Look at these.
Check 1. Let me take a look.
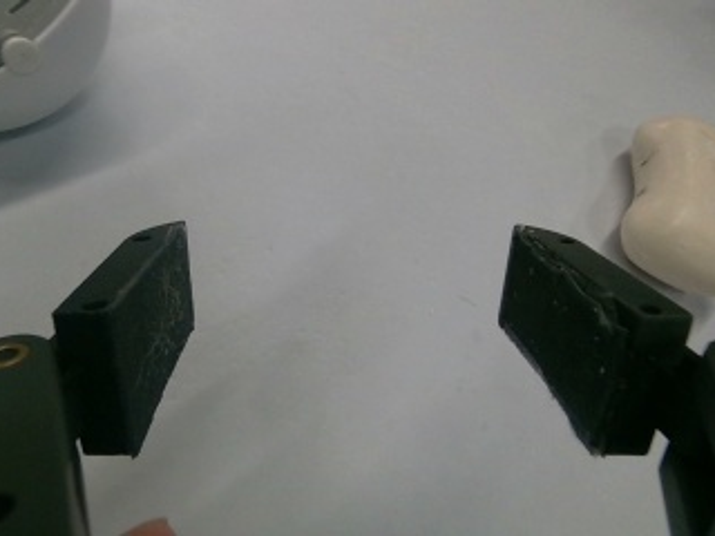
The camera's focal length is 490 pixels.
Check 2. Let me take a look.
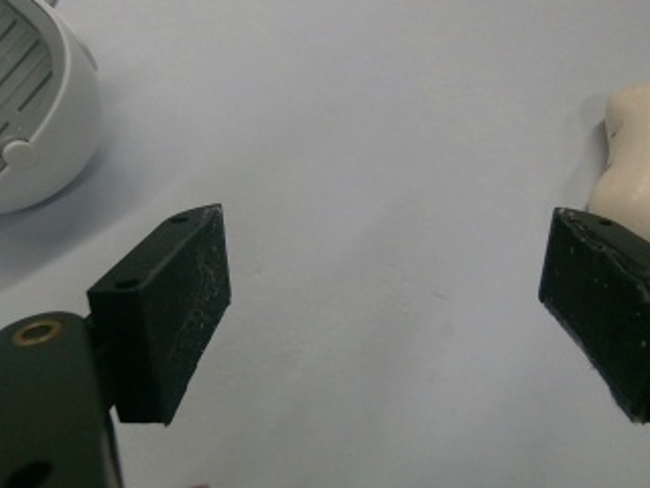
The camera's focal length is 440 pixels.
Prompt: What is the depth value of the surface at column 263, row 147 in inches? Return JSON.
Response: {"answer_in": 8.5}

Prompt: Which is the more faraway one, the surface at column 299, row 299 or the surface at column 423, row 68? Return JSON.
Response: {"answer": "surface at column 423, row 68"}

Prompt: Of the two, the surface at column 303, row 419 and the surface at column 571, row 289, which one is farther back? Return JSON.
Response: {"answer": "surface at column 303, row 419"}

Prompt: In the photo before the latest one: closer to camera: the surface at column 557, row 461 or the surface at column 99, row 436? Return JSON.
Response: {"answer": "surface at column 99, row 436"}

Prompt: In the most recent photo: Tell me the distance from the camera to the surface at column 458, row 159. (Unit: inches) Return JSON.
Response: {"answer_in": 8.4}

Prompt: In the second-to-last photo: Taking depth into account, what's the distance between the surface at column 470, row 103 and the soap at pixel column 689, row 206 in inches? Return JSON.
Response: {"answer_in": 4.1}

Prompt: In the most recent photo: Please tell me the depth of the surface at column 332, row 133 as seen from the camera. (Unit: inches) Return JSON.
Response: {"answer_in": 8.6}

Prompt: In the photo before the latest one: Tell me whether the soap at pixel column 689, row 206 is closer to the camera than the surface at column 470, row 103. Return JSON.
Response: {"answer": true}

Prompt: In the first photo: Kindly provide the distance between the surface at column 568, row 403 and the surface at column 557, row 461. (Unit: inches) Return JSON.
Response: {"answer_in": 3.5}

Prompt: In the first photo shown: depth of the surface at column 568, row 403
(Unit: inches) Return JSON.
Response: {"answer_in": 3.5}

